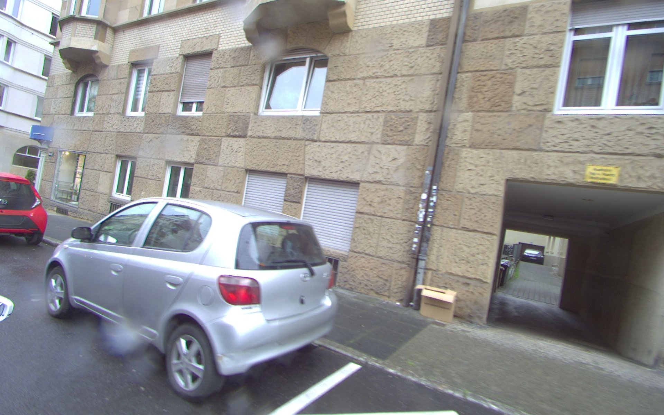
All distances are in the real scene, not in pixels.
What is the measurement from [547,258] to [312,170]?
3576 cm

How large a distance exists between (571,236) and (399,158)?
32.9 feet

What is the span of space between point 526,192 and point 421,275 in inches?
108

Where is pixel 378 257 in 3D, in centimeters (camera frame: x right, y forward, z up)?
(87, 662, -77)

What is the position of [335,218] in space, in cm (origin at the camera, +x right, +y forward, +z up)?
(4, 734, -4)

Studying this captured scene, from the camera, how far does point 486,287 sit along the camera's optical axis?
18.5 ft

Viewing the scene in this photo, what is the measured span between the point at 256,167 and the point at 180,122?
3499mm

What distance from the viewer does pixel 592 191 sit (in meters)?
5.49

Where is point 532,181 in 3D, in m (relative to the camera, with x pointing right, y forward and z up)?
(3.17, 5.43, 0.55)

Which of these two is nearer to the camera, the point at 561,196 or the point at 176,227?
the point at 176,227

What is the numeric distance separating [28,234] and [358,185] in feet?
23.9

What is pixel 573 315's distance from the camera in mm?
11549

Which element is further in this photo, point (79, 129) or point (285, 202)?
point (79, 129)

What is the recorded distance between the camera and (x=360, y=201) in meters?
6.92

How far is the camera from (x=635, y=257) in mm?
6575

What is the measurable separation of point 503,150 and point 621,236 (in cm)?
467

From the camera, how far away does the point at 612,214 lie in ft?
24.7

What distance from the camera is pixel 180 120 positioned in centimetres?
1017

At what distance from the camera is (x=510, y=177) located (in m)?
5.60

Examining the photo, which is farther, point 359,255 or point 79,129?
point 79,129

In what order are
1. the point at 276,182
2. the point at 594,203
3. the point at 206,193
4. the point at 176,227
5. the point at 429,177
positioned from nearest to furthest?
the point at 176,227 < the point at 429,177 < the point at 594,203 < the point at 276,182 < the point at 206,193

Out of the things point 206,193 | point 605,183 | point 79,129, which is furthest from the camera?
point 79,129

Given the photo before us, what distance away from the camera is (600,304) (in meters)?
8.94
